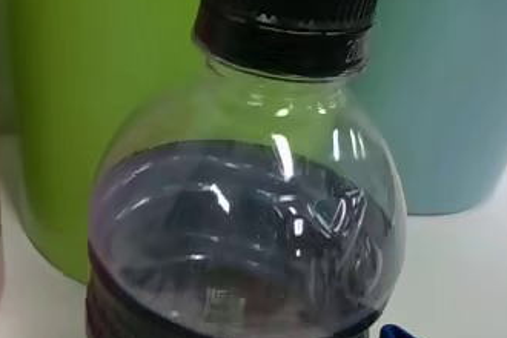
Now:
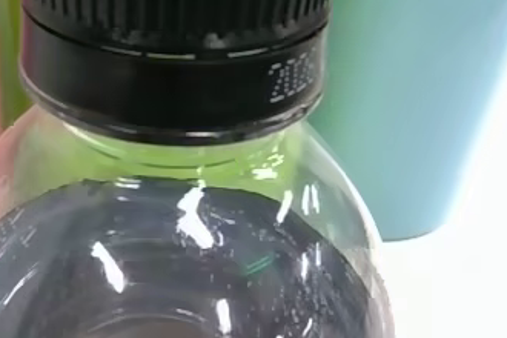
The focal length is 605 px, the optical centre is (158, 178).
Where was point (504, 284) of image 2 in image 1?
out of view
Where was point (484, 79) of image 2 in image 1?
out of view
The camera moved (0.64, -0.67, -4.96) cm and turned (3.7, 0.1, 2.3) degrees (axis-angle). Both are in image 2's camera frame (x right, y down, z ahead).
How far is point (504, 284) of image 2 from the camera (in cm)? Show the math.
Match in image 1: out of view, so can't triangulate
Depth ≈ 36.1 cm
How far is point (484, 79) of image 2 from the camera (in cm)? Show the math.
Match in image 1: out of view, so can't triangulate
Depth ≈ 34.0 cm
